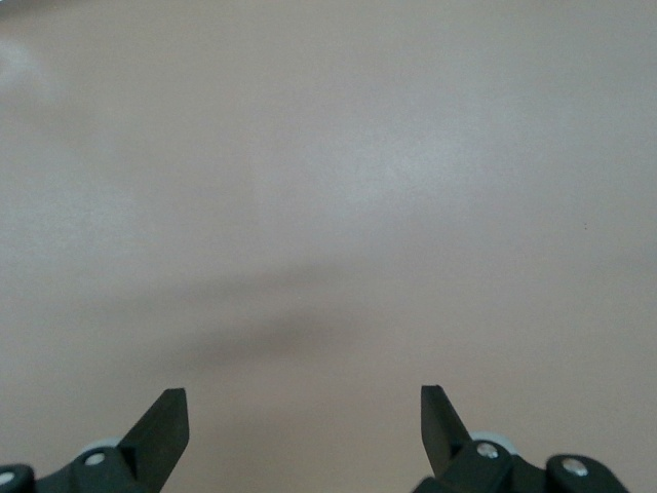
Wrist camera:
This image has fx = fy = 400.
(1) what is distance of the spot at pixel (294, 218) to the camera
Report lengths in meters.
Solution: Depth: 0.591 meters.
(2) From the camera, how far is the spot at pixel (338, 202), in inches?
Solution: Roughly 23.1 inches.
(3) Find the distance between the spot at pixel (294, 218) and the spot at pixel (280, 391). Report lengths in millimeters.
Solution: Around 270 millimeters, point to point.
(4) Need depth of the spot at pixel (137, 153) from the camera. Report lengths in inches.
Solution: 23.1 inches.
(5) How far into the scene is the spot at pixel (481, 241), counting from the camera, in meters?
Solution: Roughly 0.585 meters from the viewpoint.
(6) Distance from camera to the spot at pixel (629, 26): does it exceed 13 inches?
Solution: yes
